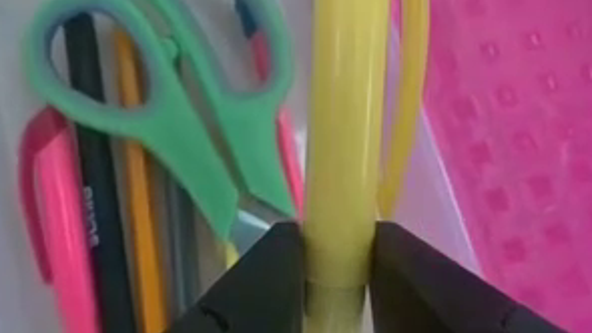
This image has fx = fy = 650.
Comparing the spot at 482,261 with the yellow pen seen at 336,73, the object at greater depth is the spot at 482,261.
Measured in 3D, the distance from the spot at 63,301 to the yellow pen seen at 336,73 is 127 mm.
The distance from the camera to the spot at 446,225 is 217 mm.
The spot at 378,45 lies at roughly 92 mm from the camera.
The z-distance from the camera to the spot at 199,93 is 194 mm.
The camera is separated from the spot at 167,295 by 194 mm.
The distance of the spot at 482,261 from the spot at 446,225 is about 18 mm.
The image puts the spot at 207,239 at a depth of 198 mm.
